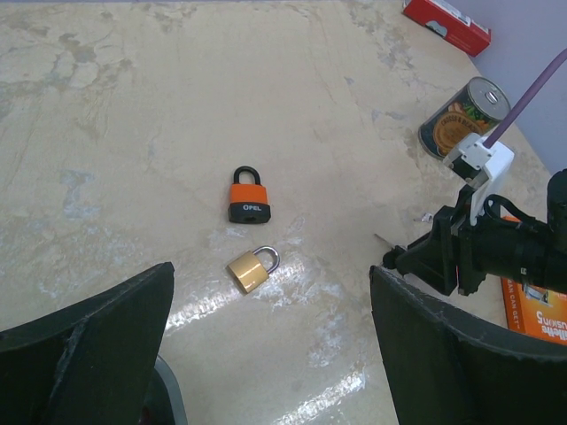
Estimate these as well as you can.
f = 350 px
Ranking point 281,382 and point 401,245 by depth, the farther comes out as point 401,245.
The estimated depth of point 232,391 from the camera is 0.327 meters.
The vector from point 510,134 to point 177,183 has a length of 0.624 meters.
